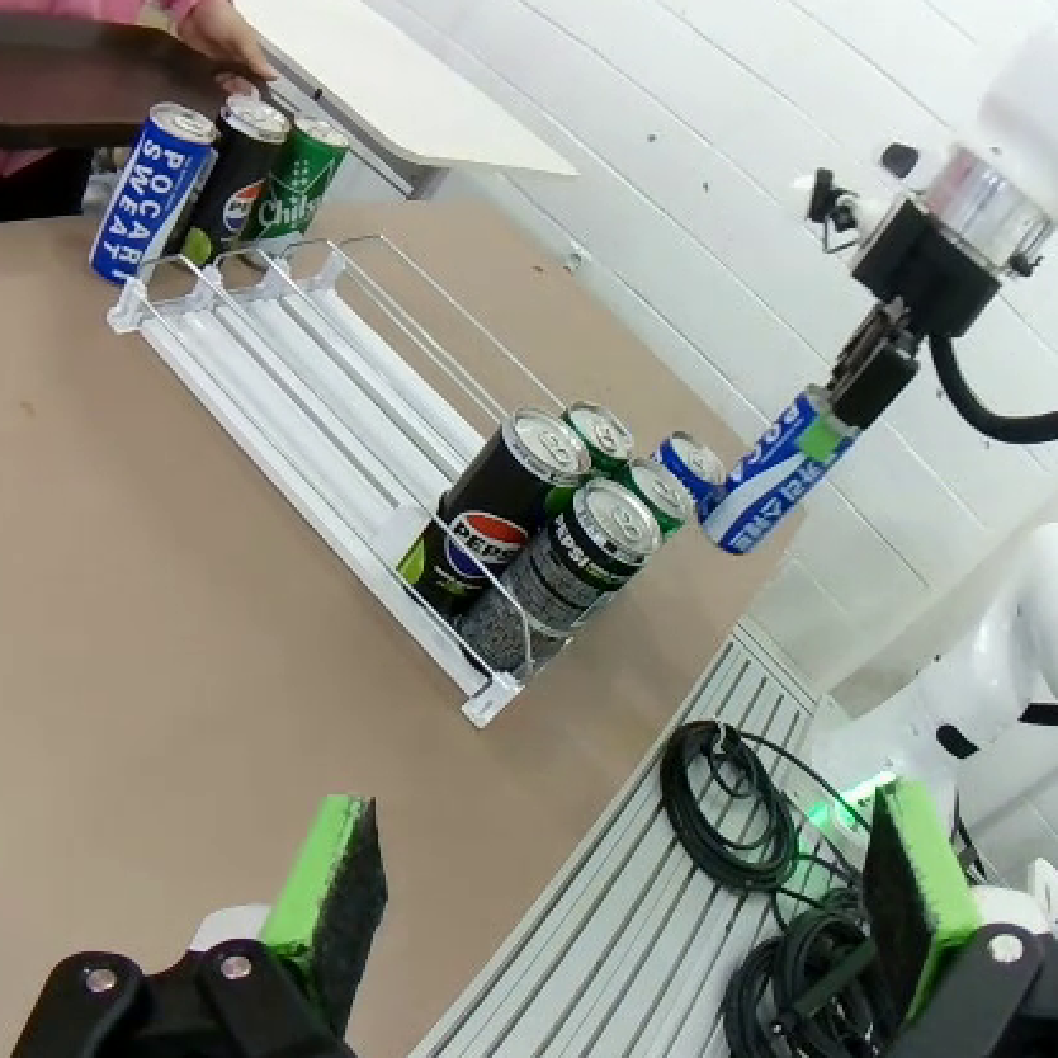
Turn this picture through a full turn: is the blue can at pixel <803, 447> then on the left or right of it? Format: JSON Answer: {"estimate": "right"}
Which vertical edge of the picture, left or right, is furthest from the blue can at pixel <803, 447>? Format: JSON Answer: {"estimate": "left"}
